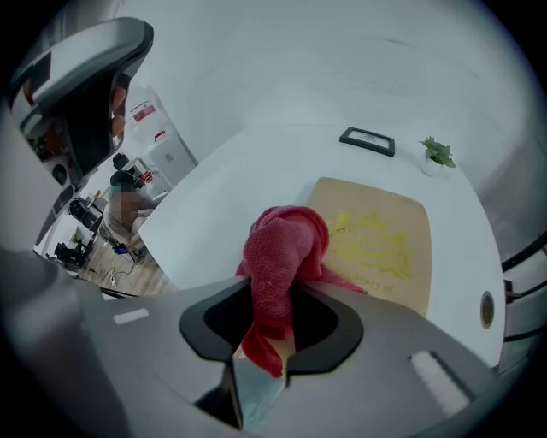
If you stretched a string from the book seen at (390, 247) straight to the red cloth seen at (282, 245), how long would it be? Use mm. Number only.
112

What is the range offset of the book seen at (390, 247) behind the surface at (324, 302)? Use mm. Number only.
40

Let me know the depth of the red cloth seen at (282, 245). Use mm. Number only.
91

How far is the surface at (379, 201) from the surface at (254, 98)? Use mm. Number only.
574

